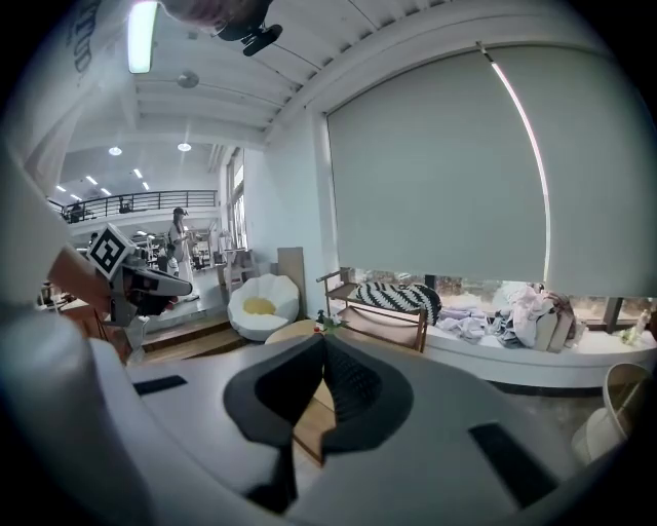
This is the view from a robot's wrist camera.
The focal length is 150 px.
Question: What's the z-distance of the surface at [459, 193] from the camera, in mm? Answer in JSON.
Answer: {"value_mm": 801}

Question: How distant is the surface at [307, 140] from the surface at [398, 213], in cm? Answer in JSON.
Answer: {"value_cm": 126.6}

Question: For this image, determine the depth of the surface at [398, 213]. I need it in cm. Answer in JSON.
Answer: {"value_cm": 114.1}

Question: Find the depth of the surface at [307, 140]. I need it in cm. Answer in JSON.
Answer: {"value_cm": 145.3}

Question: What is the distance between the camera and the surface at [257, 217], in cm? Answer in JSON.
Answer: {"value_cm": 267.9}

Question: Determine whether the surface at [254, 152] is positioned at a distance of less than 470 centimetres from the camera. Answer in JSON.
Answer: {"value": true}

